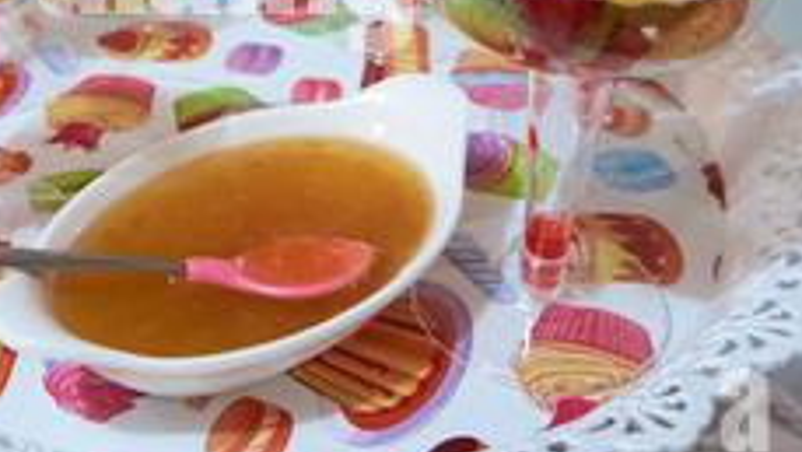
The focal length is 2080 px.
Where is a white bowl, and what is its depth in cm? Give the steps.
Location: (362, 117)
Edges: (22, 352), (464, 124)
Size in pixels = sqrt((464 - 22)^2 + (352 - 124)^2) = 497 px
Physical size: about 14.8 cm
Distance = focal length * physical size / size in pixels = 2080 * 14.8 / 497 = 61.9 cm
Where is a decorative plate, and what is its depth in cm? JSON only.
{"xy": [372, 394], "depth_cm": 55.9}
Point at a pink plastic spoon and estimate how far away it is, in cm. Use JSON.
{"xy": [243, 271], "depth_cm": 56.6}
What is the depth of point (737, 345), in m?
0.549
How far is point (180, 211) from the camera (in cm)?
60.0
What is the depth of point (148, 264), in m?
0.564
